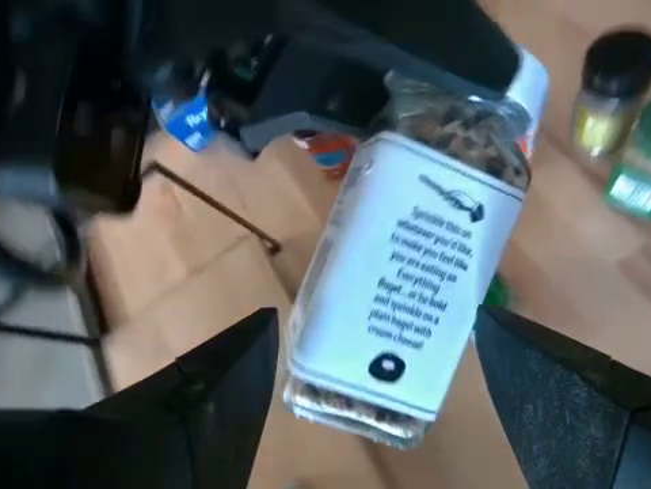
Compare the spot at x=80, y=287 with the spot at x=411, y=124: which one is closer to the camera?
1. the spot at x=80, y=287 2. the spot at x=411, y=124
2
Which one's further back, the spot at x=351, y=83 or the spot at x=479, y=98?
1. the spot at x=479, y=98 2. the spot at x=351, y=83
2
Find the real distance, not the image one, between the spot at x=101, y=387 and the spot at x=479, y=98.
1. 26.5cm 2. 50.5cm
2
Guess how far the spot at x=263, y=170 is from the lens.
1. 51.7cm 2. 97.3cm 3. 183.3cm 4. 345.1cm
1
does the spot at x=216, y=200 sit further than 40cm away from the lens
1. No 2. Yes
2
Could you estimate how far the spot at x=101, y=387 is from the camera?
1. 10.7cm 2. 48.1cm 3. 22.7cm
2
